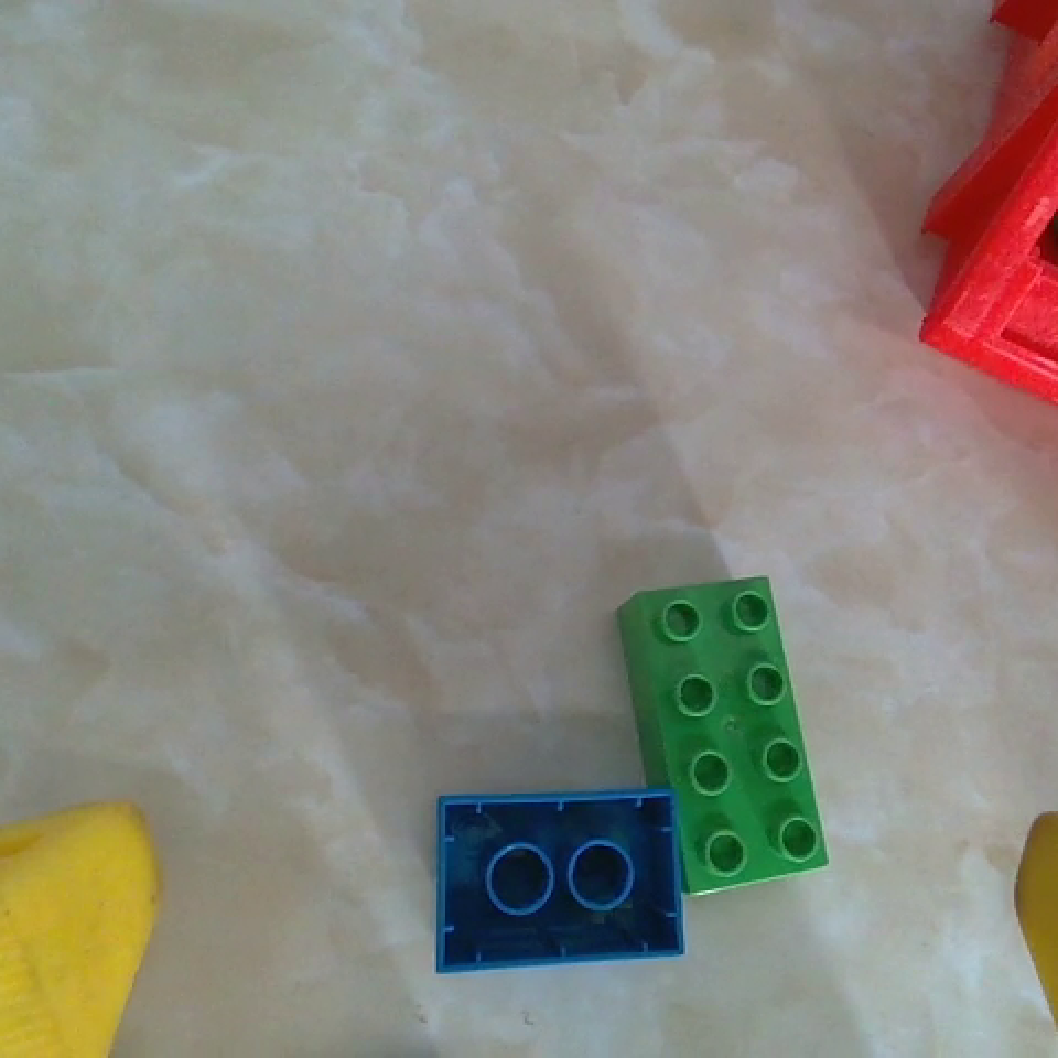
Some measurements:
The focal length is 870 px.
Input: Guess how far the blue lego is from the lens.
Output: Approximately 16.8 centimetres
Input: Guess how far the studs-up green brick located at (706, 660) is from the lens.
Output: Approximately 18.7 centimetres
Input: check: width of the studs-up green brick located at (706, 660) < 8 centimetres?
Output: Yes
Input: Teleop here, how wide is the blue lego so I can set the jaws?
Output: Approximately 3.1 centimetres
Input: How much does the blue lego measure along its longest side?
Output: Approximately 4.7 centimetres
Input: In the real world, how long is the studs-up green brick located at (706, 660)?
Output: Approximately 6.2 centimetres
